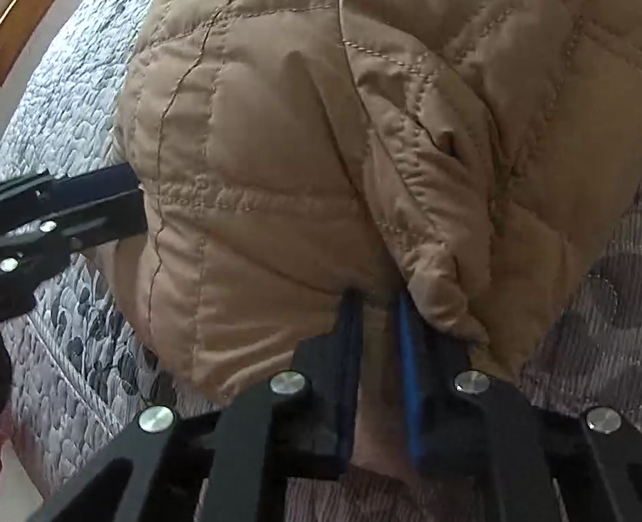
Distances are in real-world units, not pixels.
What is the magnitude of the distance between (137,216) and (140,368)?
0.100 meters

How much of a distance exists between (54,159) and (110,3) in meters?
0.292

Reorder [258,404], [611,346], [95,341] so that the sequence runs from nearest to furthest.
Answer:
[258,404] < [611,346] < [95,341]

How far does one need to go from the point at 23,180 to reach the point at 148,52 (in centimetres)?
13.3

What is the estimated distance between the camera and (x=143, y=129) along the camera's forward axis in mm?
154

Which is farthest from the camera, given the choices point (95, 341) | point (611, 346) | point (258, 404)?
point (95, 341)

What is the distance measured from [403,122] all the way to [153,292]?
0.372ft

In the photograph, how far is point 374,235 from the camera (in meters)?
0.114

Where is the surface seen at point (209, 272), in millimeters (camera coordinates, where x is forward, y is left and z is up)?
(140, 38, -4)

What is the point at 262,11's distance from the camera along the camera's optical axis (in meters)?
0.121

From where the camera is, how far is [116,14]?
45.9 cm

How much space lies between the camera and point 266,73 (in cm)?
11.6

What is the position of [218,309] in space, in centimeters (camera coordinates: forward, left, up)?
(14.1, 3.5, -1.7)

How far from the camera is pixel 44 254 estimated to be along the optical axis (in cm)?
15.4

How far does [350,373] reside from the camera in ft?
0.294

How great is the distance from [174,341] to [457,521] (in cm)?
12.3

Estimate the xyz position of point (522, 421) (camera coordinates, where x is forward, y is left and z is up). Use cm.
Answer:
(6.5, -3.4, -2.9)

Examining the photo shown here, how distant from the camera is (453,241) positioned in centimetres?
8.9

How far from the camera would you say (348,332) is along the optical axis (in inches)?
3.99

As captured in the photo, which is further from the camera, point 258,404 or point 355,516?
point 355,516

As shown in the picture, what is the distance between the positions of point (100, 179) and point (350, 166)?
0.167 metres

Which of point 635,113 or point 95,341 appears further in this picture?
point 95,341

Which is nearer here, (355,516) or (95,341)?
(355,516)
